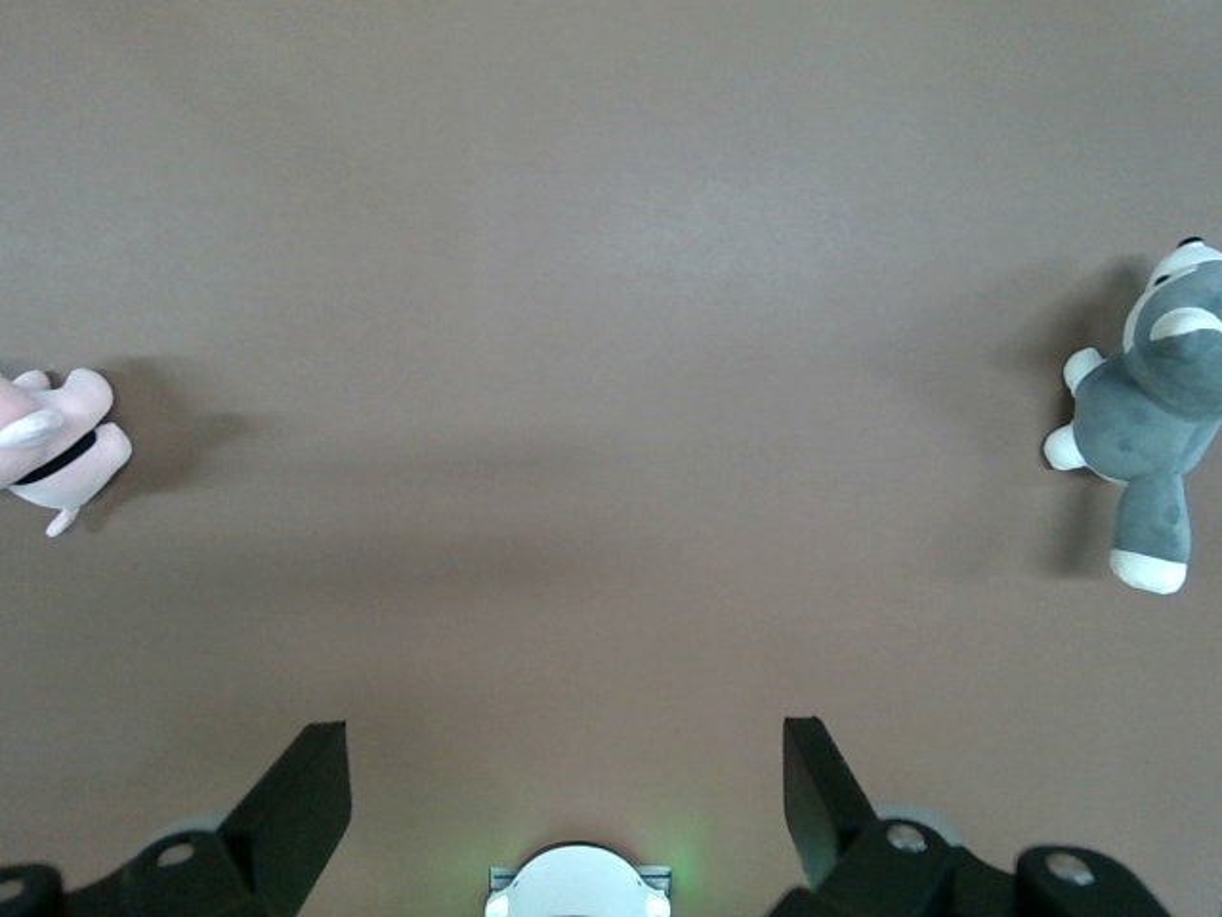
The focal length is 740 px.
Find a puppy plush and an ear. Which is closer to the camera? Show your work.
Puppy plush: pixel (58, 457), depth ≈ 59.7 cm
Ear: pixel (35, 428), depth ≈ 53.1 cm
Comparison: 53.1 < 59.7
Answer: ear
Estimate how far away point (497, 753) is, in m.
0.725
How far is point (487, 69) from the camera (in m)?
0.612
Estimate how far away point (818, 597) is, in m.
0.703
